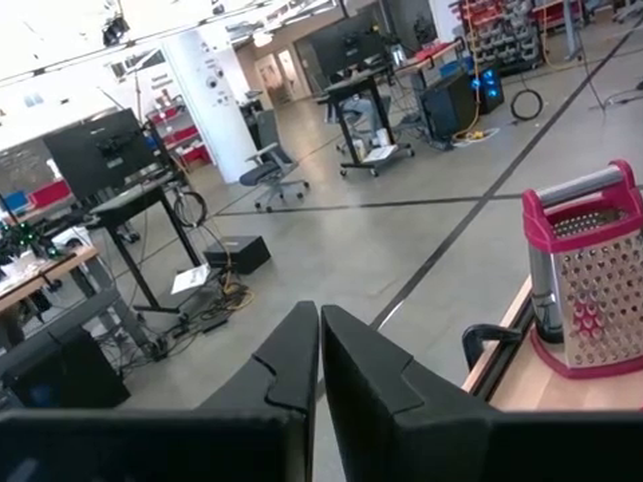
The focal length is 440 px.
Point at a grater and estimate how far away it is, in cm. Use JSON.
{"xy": [603, 335], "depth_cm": 51.8}
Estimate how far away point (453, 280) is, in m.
2.327
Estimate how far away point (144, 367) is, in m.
2.856
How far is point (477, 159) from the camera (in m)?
3.640
